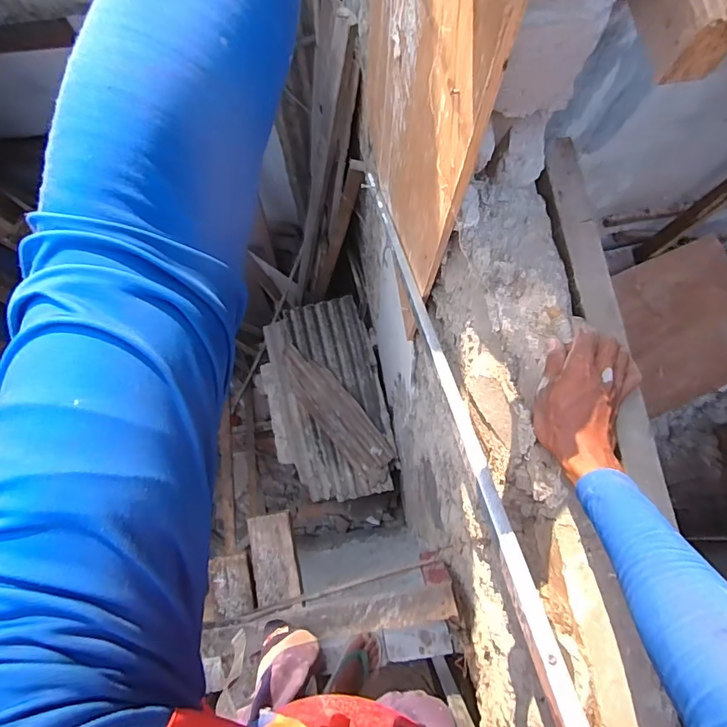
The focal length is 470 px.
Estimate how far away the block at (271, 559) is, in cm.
135.8
